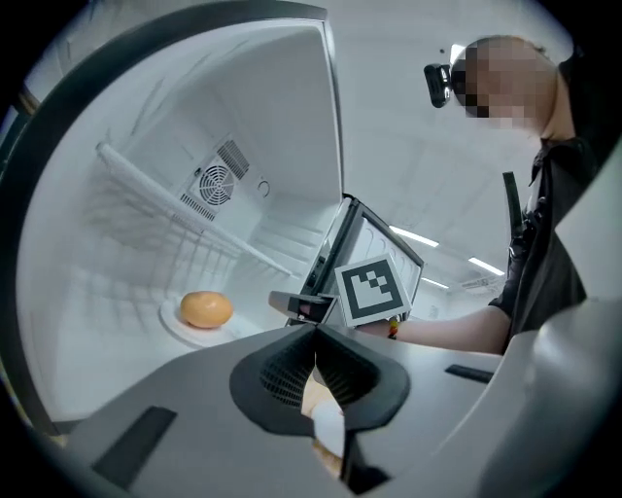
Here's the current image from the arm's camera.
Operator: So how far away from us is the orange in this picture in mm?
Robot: Approximately 200 millimeters.
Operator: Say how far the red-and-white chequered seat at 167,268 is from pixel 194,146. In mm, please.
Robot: Red-and-white chequered seat not visible.
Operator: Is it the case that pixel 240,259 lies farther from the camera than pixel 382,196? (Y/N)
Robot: N.
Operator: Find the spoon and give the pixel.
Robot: No spoon visible.
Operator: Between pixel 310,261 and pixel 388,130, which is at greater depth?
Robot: Pixel 388,130.
